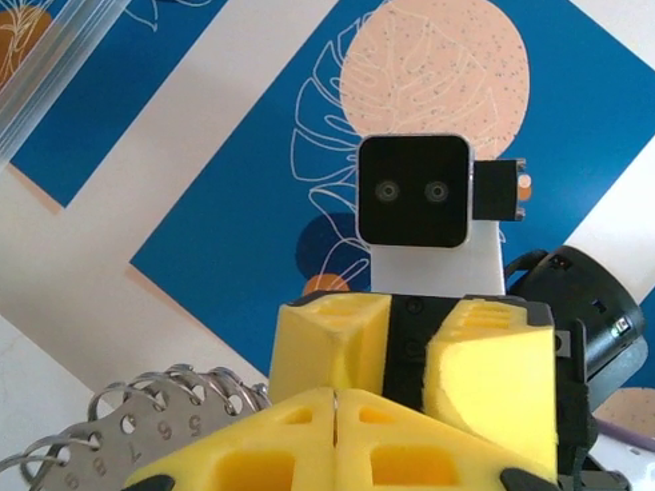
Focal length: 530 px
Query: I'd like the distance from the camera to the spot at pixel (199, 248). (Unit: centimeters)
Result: approx. 68.7 centimeters
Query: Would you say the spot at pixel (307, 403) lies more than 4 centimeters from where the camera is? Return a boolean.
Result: true
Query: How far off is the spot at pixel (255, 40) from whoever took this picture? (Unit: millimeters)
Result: approx. 661 millimeters
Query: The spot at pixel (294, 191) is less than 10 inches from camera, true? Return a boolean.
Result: false
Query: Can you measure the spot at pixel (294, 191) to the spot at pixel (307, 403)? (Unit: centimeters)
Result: approx. 59.9 centimeters
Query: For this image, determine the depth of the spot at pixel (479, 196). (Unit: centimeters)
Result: approx. 18.7 centimeters
